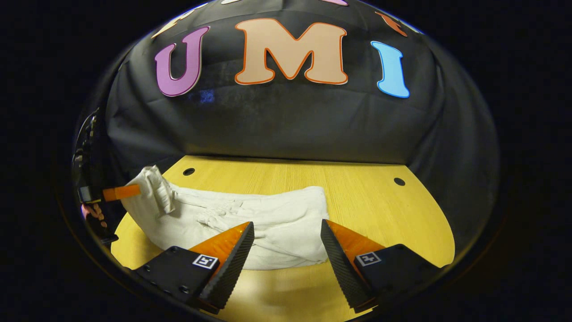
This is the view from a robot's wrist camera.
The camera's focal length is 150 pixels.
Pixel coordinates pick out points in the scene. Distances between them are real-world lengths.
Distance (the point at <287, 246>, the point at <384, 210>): 311 mm
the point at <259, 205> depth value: 316 mm
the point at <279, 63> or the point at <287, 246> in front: the point at <287, 246>
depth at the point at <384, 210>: 338 mm
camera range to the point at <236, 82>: 373 mm
